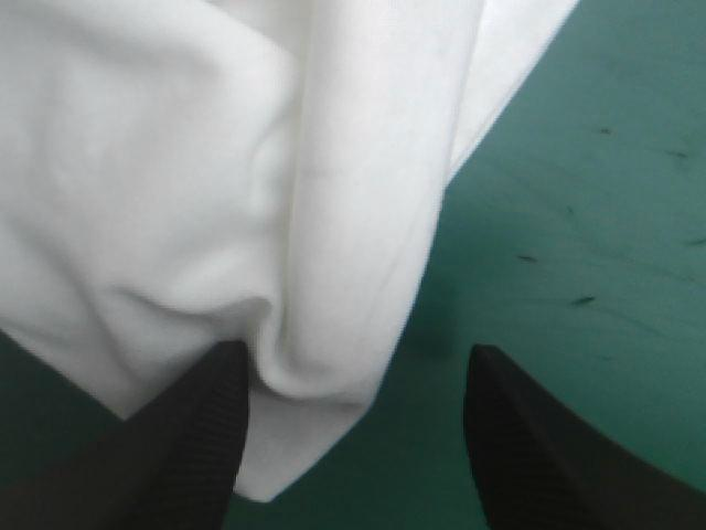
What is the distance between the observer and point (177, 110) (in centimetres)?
10.6

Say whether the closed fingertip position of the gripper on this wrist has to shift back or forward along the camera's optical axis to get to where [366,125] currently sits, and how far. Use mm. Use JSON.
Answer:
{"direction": "back", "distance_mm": 21}

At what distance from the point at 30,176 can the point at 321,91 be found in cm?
6.1

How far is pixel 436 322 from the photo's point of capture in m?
0.136

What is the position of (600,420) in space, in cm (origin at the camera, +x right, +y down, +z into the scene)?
(6.6, 4.8, 14.7)

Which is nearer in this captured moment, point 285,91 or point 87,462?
point 87,462

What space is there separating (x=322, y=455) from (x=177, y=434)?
2.59 inches

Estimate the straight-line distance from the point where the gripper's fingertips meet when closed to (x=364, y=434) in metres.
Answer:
0.028

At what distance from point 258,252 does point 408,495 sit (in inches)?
3.26

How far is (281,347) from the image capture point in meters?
0.120

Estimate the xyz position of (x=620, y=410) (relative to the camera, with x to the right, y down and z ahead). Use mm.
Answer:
(71, 45, 146)

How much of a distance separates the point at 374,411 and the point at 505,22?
0.319ft

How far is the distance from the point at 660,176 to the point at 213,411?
0.112 meters

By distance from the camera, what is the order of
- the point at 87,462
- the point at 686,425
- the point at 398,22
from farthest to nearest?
the point at 686,425
the point at 398,22
the point at 87,462

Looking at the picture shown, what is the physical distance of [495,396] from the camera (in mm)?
100

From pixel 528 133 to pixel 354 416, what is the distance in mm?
79

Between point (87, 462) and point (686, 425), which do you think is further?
point (686, 425)

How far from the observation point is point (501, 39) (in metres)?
0.115

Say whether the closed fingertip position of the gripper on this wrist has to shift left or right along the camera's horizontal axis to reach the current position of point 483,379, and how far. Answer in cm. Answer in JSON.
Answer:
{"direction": "right", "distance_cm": 2.4}

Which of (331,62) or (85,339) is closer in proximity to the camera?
(331,62)

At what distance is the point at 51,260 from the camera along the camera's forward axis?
11.5cm

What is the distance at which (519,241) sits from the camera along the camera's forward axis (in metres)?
0.131

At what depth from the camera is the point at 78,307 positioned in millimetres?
119

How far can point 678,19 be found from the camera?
120 mm

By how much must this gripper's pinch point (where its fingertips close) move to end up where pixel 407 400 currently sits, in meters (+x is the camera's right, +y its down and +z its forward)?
(0.013, 0.009, 0.019)

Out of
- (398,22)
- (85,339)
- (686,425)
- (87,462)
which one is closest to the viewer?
(87,462)

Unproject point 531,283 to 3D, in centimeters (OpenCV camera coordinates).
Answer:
(4.4, 1.1, 13.5)
